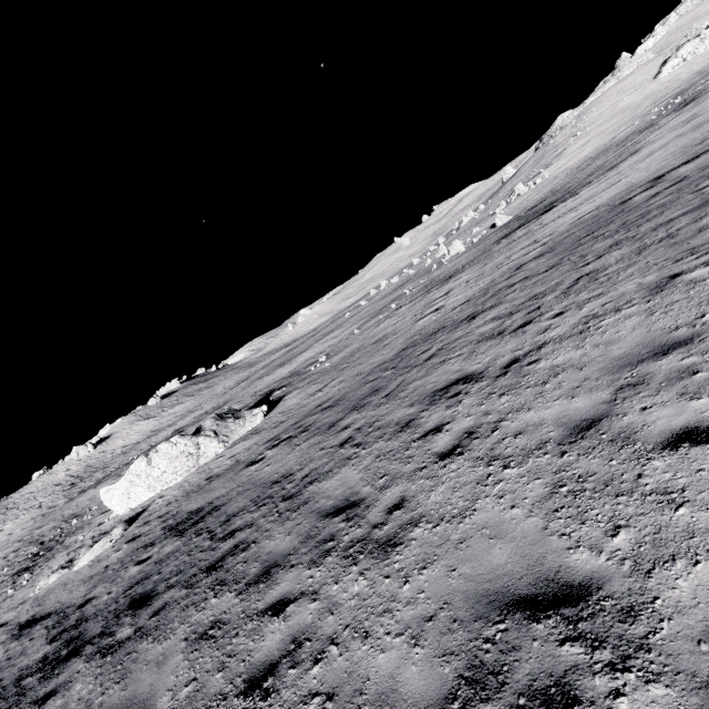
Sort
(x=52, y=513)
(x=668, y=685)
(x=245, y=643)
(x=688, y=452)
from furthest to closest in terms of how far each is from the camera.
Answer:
1. (x=52, y=513)
2. (x=245, y=643)
3. (x=688, y=452)
4. (x=668, y=685)

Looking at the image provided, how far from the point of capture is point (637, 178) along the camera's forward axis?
55.3ft

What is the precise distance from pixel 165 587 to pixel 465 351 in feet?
31.6

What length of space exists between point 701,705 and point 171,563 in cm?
1070

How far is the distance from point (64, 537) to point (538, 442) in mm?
30536

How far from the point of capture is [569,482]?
13.9 ft

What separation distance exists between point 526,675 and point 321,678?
2.23 m

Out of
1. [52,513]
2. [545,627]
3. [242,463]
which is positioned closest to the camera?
[545,627]

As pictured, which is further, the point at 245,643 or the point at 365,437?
the point at 365,437

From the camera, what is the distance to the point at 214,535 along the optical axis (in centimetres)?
948

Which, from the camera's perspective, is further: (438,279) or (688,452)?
(438,279)

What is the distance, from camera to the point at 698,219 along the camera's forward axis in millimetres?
8312

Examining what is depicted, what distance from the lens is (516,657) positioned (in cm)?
299

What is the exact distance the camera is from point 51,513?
42719 mm

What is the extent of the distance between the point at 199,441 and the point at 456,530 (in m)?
18.3

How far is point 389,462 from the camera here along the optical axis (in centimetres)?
732

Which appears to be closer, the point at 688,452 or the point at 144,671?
the point at 688,452

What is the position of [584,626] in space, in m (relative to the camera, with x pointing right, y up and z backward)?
(1.88, -2.23, -2.90)

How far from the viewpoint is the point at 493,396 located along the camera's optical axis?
7.11 m

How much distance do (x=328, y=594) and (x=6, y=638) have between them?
567 inches

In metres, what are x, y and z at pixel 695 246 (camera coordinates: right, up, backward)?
(7.10, 2.25, -7.39)

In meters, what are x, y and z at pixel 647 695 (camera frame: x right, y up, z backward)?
(1.96, -2.27, -2.37)

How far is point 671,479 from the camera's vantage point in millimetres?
3537
